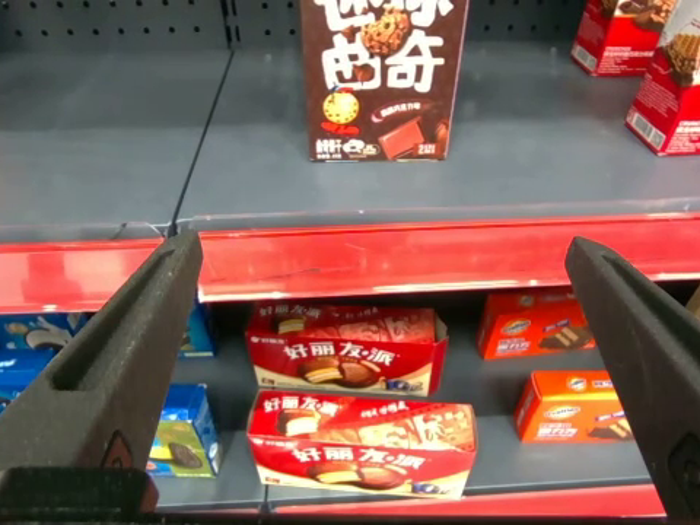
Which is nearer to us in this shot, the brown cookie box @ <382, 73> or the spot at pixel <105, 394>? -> the spot at pixel <105, 394>
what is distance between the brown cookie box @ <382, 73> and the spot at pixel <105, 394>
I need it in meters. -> 0.252 m
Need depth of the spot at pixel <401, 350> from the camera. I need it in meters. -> 0.604 m
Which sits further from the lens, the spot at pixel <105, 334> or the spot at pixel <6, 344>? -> the spot at pixel <6, 344>
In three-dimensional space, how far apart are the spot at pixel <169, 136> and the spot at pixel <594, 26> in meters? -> 0.372 m
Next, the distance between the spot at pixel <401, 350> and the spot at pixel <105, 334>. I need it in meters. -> 0.538 m
